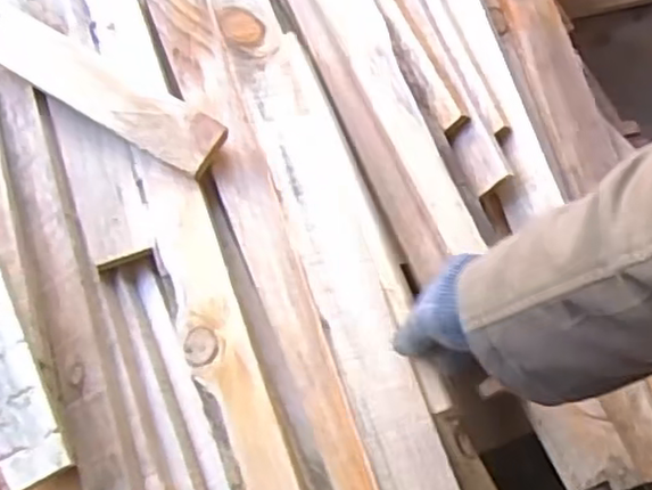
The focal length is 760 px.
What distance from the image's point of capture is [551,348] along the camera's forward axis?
0.458 metres

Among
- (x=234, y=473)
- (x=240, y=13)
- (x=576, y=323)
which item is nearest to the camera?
(x=576, y=323)

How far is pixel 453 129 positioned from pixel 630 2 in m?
0.500

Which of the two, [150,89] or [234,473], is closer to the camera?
[234,473]

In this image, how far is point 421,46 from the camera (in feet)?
2.627

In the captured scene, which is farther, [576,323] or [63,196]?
[63,196]

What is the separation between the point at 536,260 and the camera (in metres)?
0.447

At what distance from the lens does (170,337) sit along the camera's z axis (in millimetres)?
717

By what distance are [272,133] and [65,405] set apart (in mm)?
321

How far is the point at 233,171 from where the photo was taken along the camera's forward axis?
29.16 inches

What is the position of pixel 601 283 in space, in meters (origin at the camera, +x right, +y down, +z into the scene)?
(0.150, 0.021, 0.406)

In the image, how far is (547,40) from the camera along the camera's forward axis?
0.816 m

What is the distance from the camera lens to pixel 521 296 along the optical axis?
46.1cm

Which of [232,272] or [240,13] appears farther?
[240,13]

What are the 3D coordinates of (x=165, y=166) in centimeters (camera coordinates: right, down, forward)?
(-15.5, -7.5, 74.4)

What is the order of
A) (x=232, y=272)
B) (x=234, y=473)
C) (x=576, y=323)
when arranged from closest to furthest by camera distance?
(x=576, y=323) → (x=234, y=473) → (x=232, y=272)

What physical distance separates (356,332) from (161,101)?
0.996 ft

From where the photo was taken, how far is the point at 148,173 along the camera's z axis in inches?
29.58

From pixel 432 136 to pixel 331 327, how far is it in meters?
0.231

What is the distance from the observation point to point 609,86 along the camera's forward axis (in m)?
1.083

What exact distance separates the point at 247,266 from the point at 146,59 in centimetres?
24.9

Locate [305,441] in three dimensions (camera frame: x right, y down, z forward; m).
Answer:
(-0.017, 0.170, 0.657)

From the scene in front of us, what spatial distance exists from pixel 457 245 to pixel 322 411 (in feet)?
0.631
